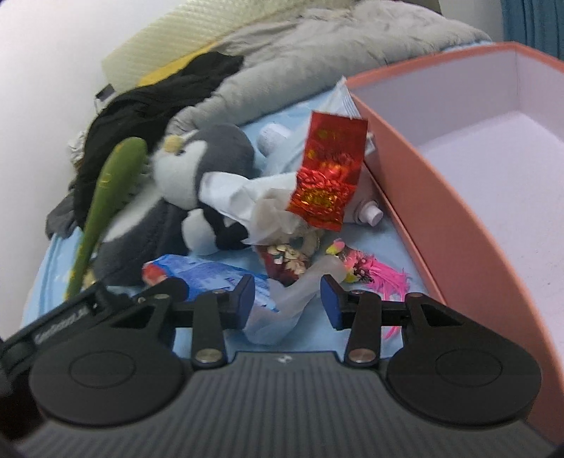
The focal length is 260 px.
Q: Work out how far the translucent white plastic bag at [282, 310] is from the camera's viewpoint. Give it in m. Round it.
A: around 0.19 metres
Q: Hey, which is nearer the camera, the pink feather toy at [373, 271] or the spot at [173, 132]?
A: the pink feather toy at [373, 271]
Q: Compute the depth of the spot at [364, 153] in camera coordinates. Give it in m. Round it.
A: around 0.21 metres
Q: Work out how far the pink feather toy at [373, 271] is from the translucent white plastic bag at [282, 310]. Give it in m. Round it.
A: around 0.08 metres
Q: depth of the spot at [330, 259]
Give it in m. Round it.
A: around 0.21 metres
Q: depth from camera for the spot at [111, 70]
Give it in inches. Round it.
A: around 53 inches
